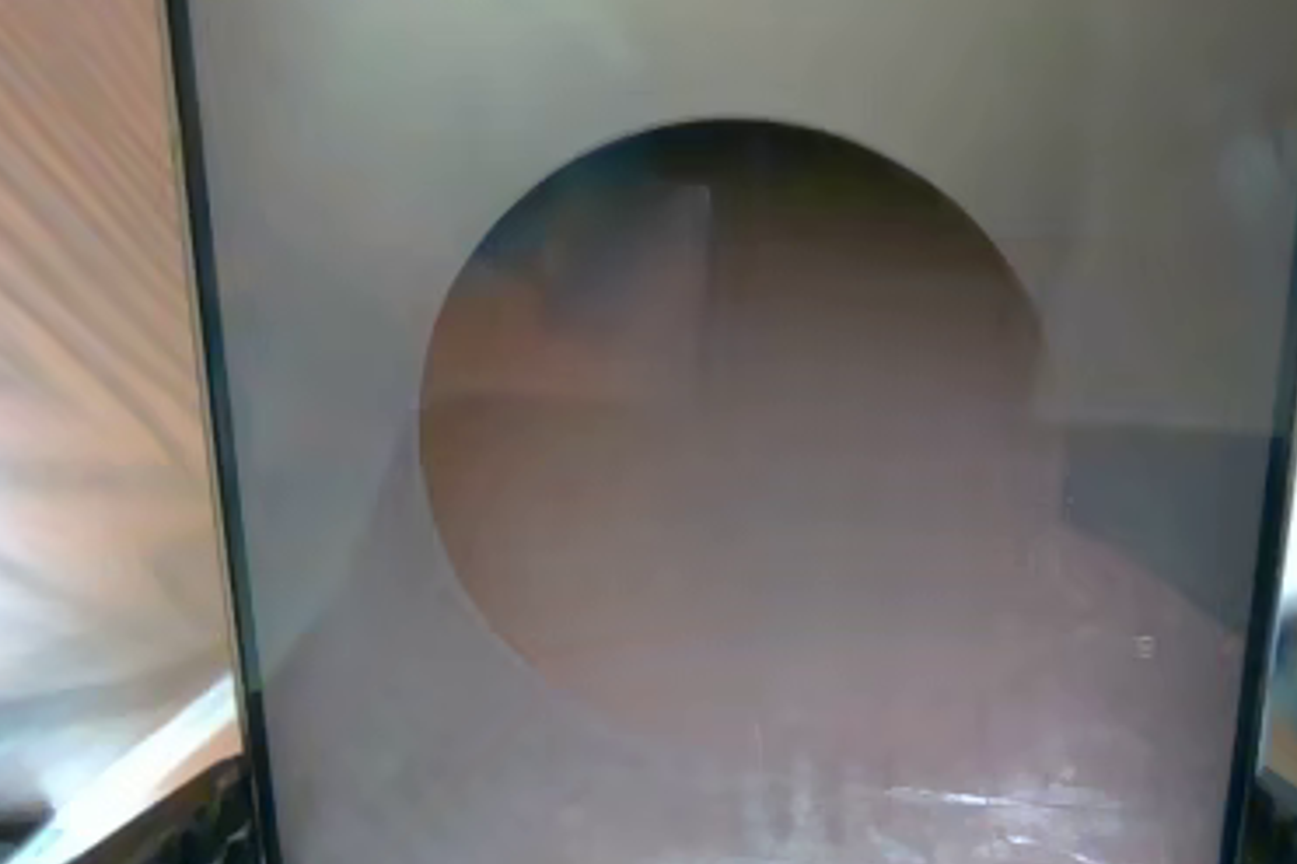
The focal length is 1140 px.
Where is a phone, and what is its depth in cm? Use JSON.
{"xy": [756, 124], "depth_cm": 8.3}
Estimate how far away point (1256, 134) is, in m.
0.081
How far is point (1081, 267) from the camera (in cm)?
8.4
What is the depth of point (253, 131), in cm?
8.3
